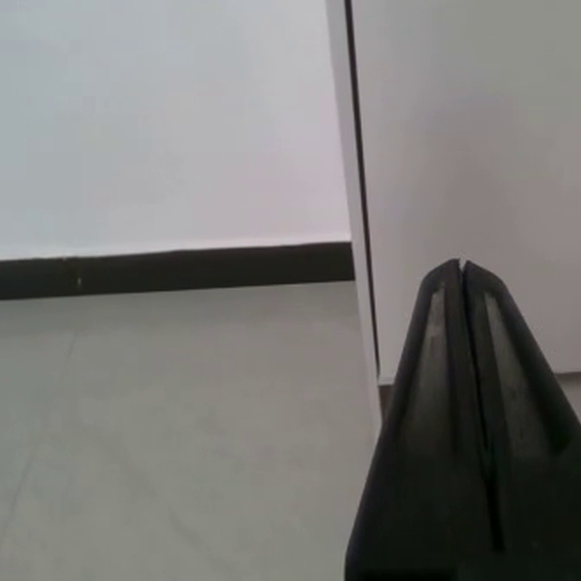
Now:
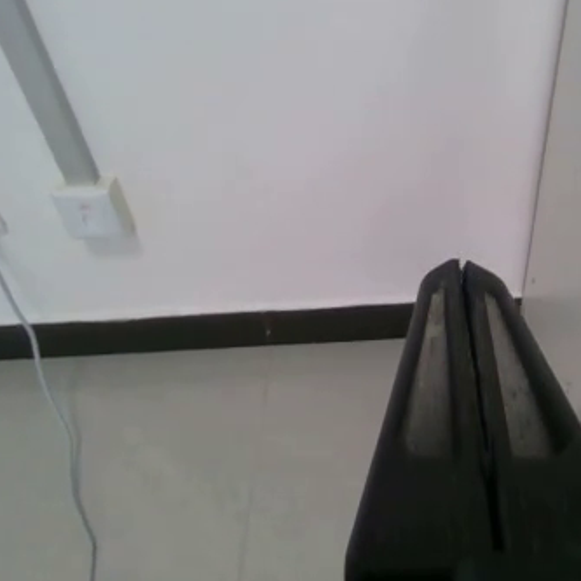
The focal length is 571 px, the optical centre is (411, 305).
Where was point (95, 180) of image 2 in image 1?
out of view
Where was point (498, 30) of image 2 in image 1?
out of view
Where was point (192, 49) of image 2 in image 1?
out of view
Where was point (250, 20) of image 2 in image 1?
out of view
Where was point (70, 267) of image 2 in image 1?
out of view
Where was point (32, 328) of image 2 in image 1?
out of view
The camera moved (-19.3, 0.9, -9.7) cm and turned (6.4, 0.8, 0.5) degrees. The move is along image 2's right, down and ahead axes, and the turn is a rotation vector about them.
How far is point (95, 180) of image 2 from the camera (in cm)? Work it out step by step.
In image 1: out of view, so can't triangulate
Depth ≈ 53.6 cm
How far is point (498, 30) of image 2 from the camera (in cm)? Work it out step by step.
In image 1: out of view, so can't triangulate
Depth ≈ 48.8 cm
